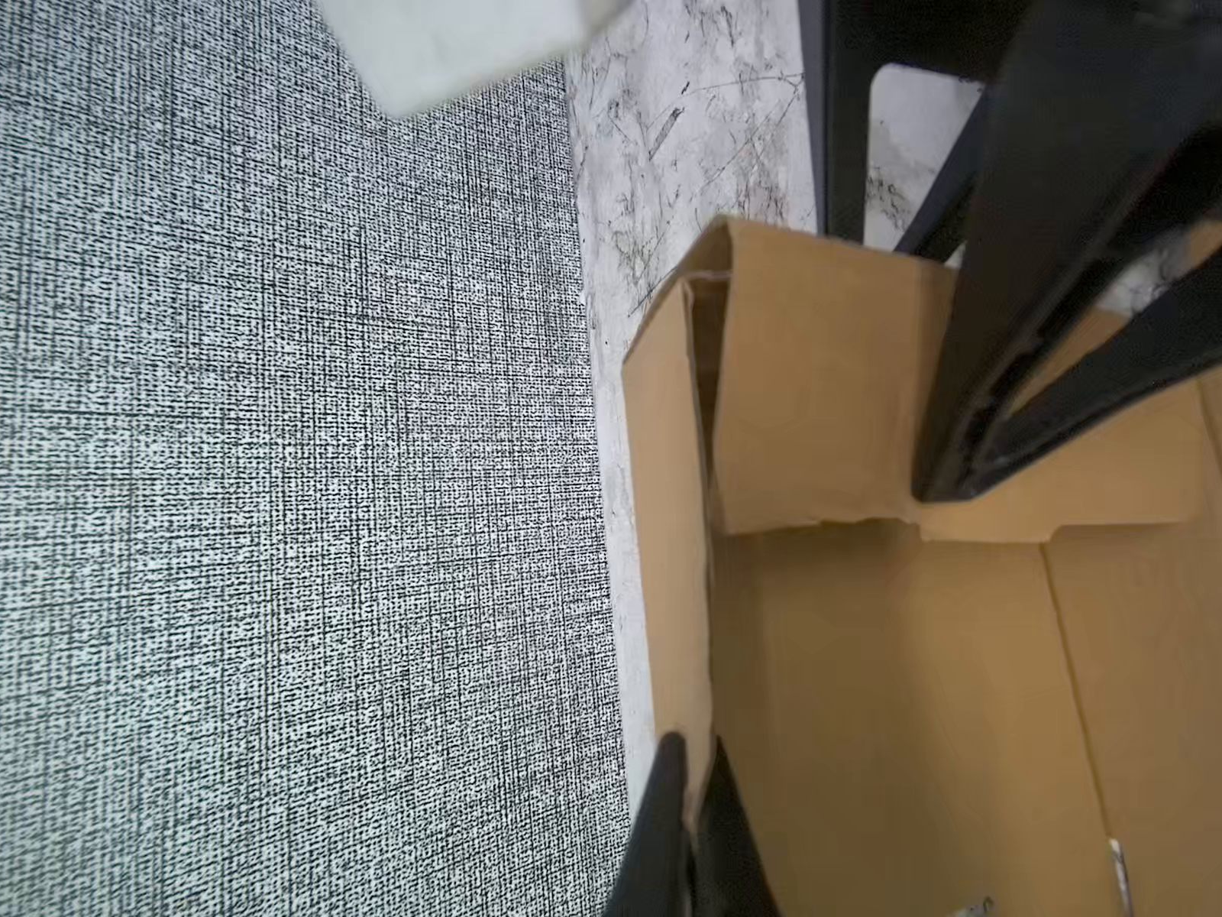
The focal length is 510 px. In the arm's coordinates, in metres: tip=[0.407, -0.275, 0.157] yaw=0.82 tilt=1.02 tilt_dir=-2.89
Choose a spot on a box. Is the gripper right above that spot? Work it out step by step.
Box: at (1059, 666)
Spot straight below the gripper: (944, 657)
Error right in the image: about 0.016 m
Error up in the image: about -0.007 m
Image right, in the arm's axes = (cos(yaw), sin(yaw)) = (cos(0.82), sin(0.82)) = (0.682, 0.731)
Image up, in the arm's axes = (-sin(yaw), cos(yaw)) = (-0.731, 0.682)
Move = error right * image right + error up * image up = 0.016 * (0.682, 0.731) + (-0.007) * (-0.731, 0.682) = (0.016, 0.007) m
New position = tip + move = (0.407, -0.275) + (0.016, 0.007) = (0.423, -0.268) m
Distance to move = sqrt(0.016^2 + 0.007^2) = 0.017 m
Lined up (within 0.02 m)? 0.017 < 0.02, so yes
